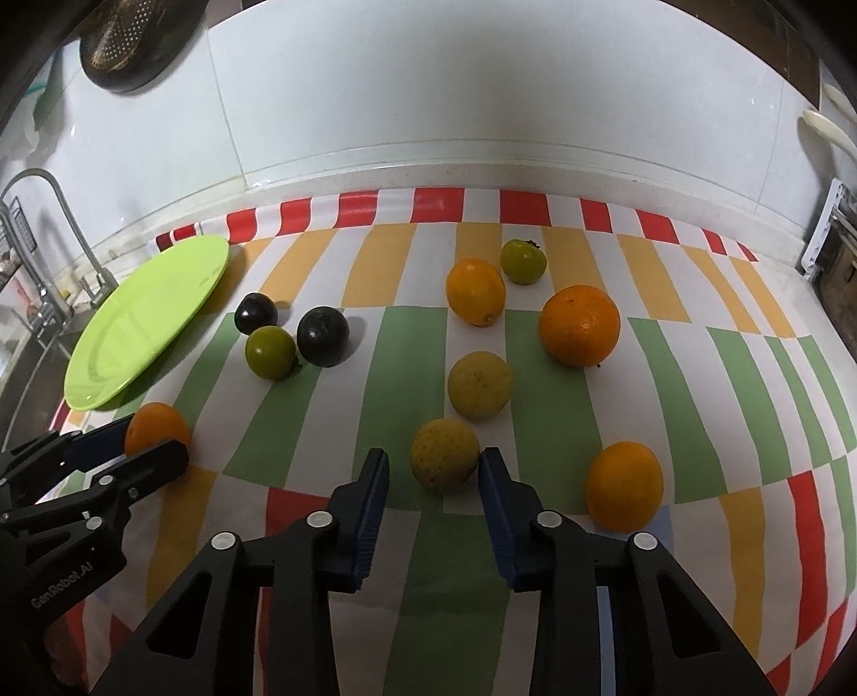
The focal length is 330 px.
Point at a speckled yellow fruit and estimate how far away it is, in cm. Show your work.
Position in the image: (444, 448)
Endpoints: (417, 480), (469, 427)
Size in pixels = √((469 - 417)² + (480 - 427)²) = 74 px
Actual size ≈ 2.7 cm
Depth = focal length · actual size / size in pixels = 330 · 2.7 / 74 = 12.0 cm
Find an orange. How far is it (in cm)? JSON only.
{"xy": [578, 322], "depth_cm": 13.6}
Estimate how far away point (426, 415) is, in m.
0.147
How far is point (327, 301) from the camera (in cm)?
20.3
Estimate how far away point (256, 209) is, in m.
0.276
